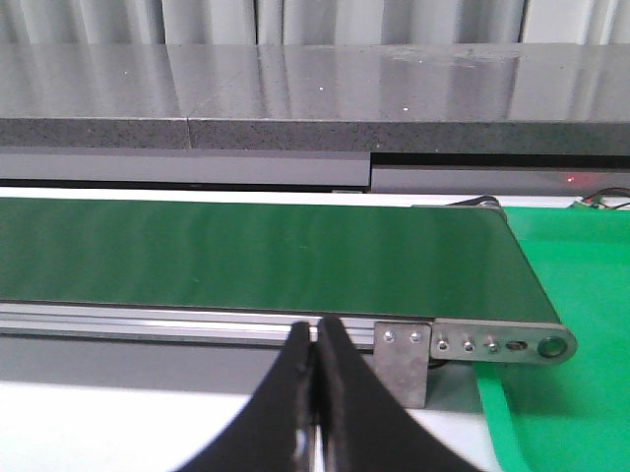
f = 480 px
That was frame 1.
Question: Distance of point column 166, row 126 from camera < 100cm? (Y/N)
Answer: Y

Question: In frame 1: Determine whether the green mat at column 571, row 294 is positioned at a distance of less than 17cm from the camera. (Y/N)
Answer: N

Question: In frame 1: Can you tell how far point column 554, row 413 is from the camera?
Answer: 31.2cm

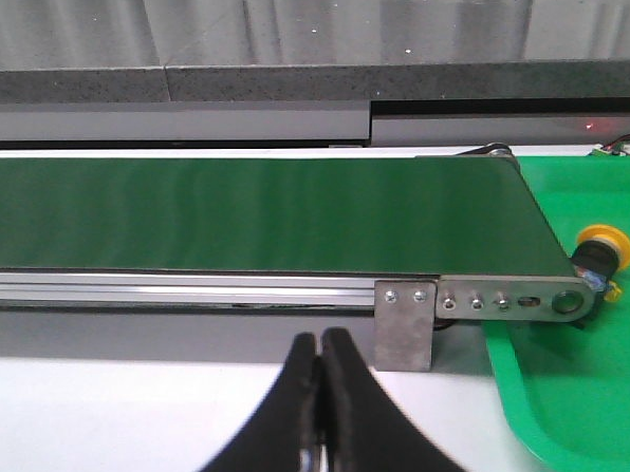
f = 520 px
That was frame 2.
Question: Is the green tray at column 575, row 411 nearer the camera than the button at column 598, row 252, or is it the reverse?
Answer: The green tray

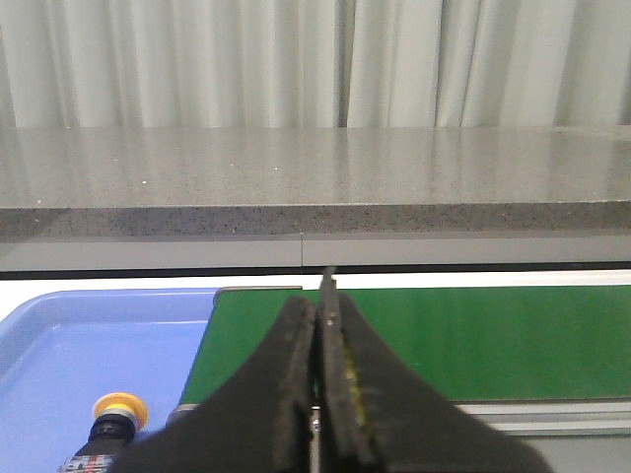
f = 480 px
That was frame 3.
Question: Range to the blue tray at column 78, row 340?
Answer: 47.7cm

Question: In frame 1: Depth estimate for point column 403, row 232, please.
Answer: 38.8cm

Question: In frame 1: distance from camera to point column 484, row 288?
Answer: 32.0cm

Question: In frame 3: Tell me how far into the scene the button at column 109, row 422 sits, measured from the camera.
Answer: 33.3cm

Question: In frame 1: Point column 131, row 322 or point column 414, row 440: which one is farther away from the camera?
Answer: Point column 131, row 322

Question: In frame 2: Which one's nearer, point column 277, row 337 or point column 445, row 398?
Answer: Point column 445, row 398

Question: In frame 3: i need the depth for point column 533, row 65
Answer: 115.6cm

